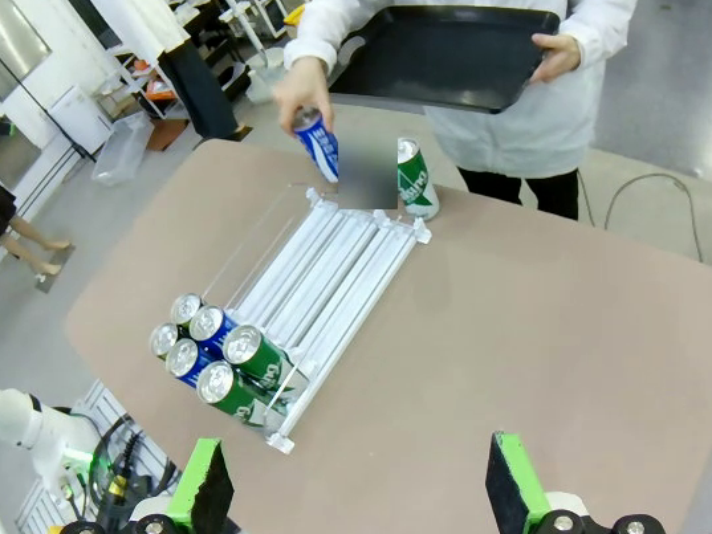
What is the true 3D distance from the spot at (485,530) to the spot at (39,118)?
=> about 4.48 metres
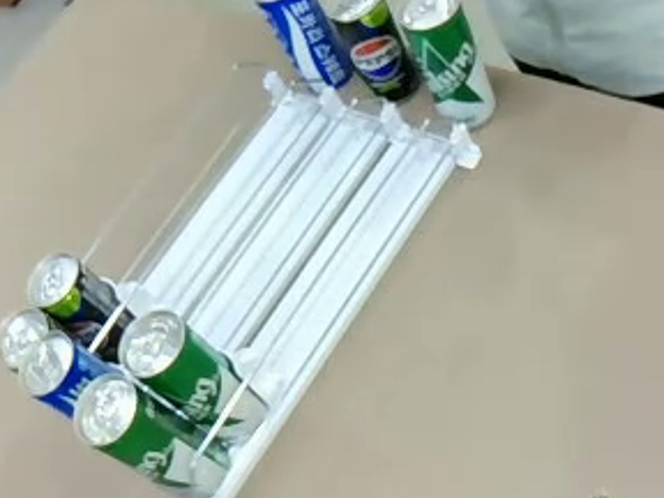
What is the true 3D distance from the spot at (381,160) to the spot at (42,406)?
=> about 0.39 metres
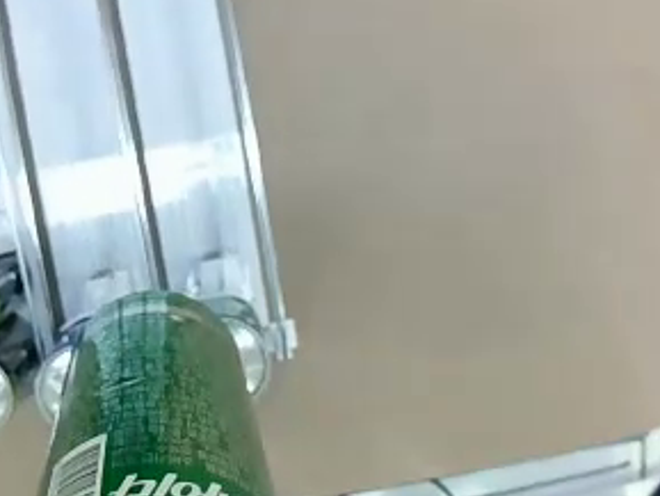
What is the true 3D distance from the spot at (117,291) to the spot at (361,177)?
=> about 0.18 metres
